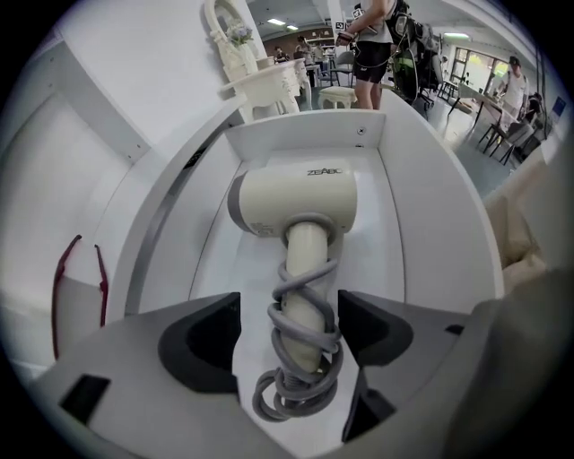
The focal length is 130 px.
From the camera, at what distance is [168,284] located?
0.145 meters

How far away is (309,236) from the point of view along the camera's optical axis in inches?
4.01

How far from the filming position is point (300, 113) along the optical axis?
0.188 meters

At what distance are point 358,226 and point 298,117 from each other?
19.9 centimetres

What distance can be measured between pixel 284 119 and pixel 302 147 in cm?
6.1

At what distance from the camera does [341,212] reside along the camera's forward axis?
10.4cm

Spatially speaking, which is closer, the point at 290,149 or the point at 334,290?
the point at 334,290

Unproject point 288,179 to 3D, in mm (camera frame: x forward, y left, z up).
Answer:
(109, 1, 40)

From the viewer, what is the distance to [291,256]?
0.100m

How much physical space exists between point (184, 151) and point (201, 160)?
8.9 cm

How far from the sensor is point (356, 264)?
14.0 cm

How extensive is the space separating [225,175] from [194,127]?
4.55 inches

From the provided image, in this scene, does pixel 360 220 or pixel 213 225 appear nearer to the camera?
pixel 360 220

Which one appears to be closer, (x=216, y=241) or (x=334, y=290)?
(x=334, y=290)

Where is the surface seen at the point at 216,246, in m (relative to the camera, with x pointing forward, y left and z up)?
(0.204, 0.120, -0.029)

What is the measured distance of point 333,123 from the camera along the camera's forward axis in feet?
0.608

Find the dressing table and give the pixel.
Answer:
(269, 77)

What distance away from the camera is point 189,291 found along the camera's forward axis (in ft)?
0.589
